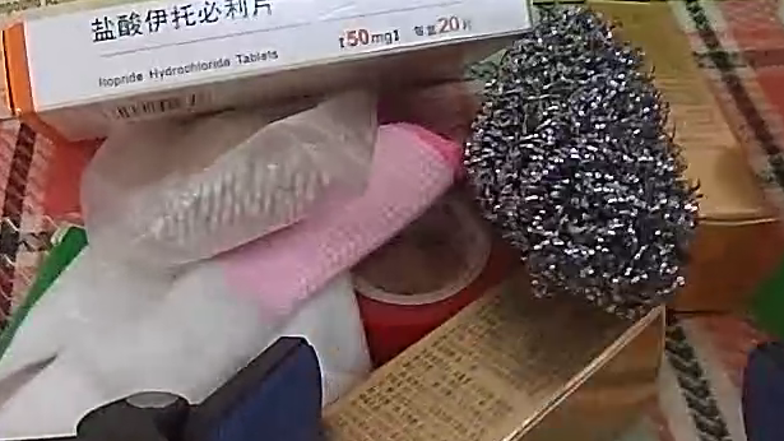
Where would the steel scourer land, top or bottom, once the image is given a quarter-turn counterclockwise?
Top
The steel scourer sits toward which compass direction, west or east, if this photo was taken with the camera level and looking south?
West
